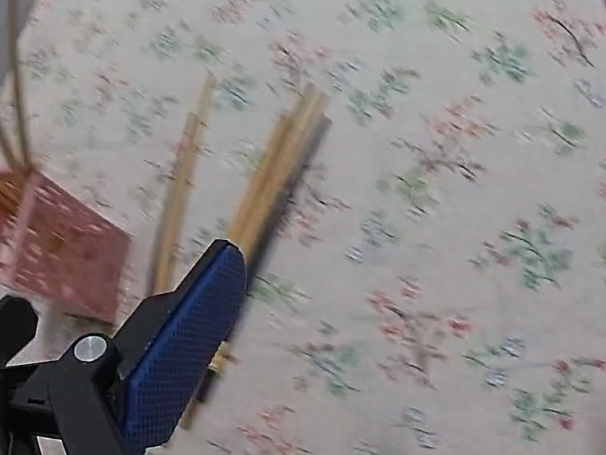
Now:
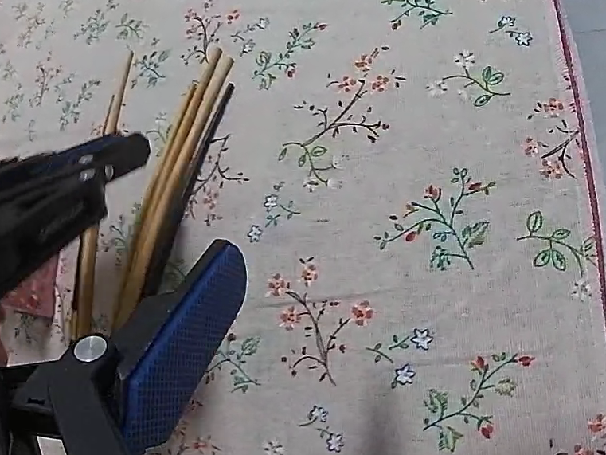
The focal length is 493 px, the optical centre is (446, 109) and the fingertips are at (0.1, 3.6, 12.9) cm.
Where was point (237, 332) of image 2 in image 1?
[335, 343]
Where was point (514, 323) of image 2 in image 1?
[591, 334]
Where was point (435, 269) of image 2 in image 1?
[524, 289]
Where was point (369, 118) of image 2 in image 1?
[464, 159]
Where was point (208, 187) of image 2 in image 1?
[302, 210]
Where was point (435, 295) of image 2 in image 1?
[524, 310]
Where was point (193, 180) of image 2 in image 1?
[284, 202]
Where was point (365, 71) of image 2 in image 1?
[458, 117]
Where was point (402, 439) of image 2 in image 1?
[491, 434]
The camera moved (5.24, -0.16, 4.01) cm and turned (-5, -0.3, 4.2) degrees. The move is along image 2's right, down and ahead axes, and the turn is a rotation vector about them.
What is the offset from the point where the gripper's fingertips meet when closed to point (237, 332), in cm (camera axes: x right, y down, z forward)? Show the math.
In image 1: (335, 343)
Lens distortion: too large to triangulate
Estimated depth ≈ 20.8 cm
Right of the camera ≈ -10.3 cm
Down from the camera ≈ 10.9 cm
From the fingertips = (right, down, depth) − fingertips = (-10.3, 10.9, 20.8) − (0.1, 3.6, 12.9) = (-10.4, 7.3, 7.9) cm
Would the fingertips close on that exact spot? no
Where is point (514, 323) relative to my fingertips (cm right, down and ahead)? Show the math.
In image 1: (591, 334)
Lens distortion: too large to triangulate
Estimated depth ≈ 18.7 cm
Right of the camera ≈ 2.8 cm
Down from the camera ≈ 8.8 cm
From the fingertips = (right, down, depth) − fingertips = (2.8, 8.8, 18.7) − (0.1, 3.6, 12.9) = (2.7, 5.2, 5.8) cm
Would the fingertips close on that exact spot? no
